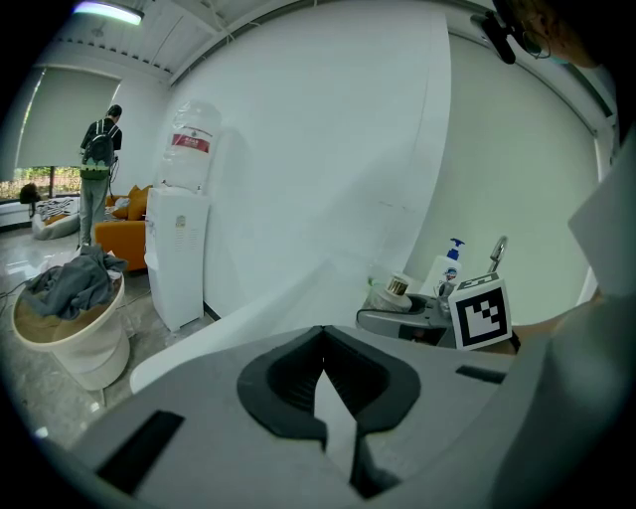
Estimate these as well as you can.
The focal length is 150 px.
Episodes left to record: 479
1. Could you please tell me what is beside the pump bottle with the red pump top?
The pump top is actually blue; a metal tap is beside it.
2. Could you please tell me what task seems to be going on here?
Someone appears to be using a hand-held gripper near a sink, though the exact task isn't clear.
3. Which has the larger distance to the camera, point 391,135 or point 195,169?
Point 195,169
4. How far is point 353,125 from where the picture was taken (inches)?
17.1 inches
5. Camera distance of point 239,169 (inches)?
25.2 inches
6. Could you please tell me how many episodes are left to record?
479 episodes
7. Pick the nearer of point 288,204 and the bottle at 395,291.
The bottle at 395,291
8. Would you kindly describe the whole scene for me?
This is a wide fisheye view of a bright room with white walls, seen from above a grey gripper with black fingers. On the left are a water dispenser, a white bin filled with cloth, an orange seat and a person standing with their back to the camera. On the right are a pump bottle, a tap and a black-and-white square marker, with part of another person's face at the top.
